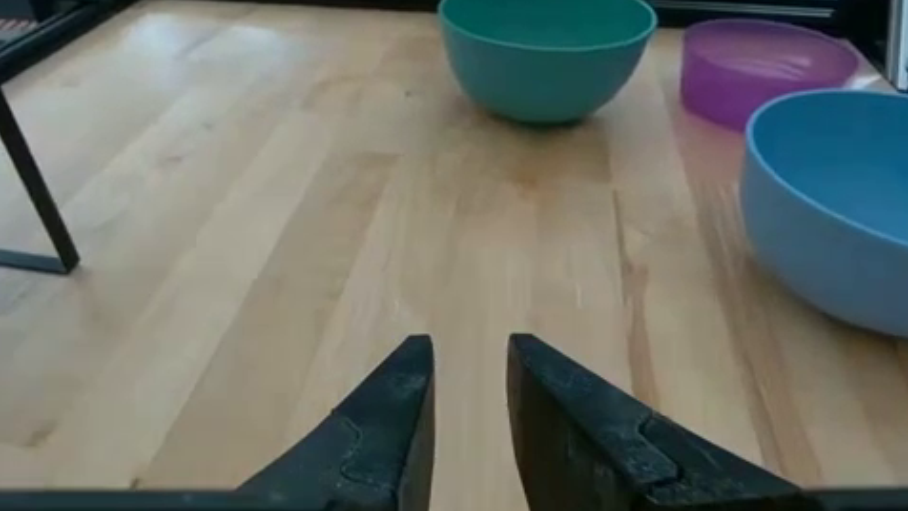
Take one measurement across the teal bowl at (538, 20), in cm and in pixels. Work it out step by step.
True span: about 12.4 cm
Opposite edges: (447, 51), (643, 51)
Span in pixels = 643 - 447 = 196 px
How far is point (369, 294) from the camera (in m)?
0.310
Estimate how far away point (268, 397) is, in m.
0.263
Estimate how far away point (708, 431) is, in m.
0.248
